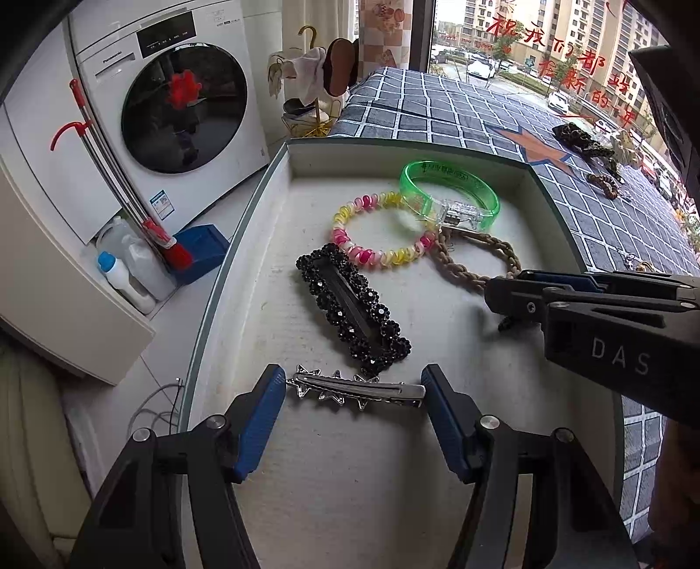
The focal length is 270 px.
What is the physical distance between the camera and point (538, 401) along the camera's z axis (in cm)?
11.6

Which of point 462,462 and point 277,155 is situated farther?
point 277,155

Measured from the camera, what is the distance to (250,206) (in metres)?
0.15

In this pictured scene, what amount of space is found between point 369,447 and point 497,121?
1.475 ft

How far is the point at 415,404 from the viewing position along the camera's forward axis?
4.64 inches

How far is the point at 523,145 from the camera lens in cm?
26.7

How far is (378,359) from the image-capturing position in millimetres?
127

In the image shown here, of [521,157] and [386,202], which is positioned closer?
[386,202]

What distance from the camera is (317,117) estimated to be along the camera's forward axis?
1.00m

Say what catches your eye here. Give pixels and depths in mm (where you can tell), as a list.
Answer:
- washing machine (175, 101): 553 mm
- silver star hair clip (354, 391): 119 mm
- brown braided band (463, 271)
- black beaded barrette (350, 307): 138 mm
- green clear bangle (450, 192)
- shallow beige-lined tray (280, 175): 184 mm

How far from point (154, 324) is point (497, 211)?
1.00 m

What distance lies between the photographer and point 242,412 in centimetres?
7.9

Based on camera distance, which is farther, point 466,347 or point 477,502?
point 466,347

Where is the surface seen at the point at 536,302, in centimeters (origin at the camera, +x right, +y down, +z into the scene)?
(9.0, 0.2, 11.0)

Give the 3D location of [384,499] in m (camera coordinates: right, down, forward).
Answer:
(0.014, 0.091, 0.098)

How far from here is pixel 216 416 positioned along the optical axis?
0.239 ft

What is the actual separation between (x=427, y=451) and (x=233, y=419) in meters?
0.09

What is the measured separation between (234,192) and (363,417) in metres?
1.20
